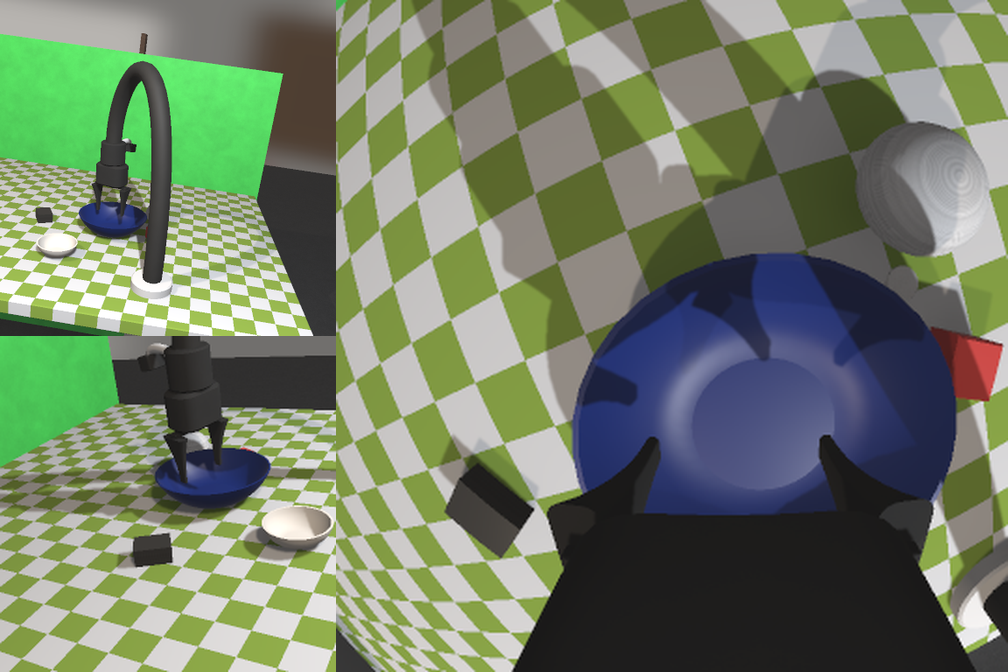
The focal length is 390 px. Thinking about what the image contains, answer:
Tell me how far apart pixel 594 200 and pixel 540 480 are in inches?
6.87

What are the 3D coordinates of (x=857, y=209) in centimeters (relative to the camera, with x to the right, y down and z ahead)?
(9.8, -6.9, 18.6)

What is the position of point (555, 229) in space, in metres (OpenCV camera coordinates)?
(-0.066, -0.059, 0.209)

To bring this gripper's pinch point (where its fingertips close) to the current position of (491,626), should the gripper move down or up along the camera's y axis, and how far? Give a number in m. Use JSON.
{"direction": "down", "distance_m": 0.219}

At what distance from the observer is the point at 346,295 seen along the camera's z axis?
0.239 meters

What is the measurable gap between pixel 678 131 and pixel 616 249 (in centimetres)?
7.2

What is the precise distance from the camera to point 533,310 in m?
0.218

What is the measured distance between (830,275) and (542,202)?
0.159 meters

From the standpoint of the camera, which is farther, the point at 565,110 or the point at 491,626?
the point at 491,626

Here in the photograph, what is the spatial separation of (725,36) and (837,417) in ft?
0.752

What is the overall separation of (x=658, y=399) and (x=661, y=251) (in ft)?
0.253

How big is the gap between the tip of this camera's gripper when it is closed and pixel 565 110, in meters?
0.205

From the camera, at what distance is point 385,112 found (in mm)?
212

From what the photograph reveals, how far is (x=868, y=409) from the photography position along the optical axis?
192 millimetres

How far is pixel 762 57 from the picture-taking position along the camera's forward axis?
0.178m

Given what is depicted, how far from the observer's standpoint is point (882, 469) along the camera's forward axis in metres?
0.188

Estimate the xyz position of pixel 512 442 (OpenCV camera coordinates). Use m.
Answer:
(-0.105, 0.068, 0.235)

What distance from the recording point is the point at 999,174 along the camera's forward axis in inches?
6.60

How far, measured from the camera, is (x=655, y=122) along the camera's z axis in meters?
0.193

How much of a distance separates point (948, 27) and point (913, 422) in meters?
0.260

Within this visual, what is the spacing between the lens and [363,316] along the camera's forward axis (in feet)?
0.782
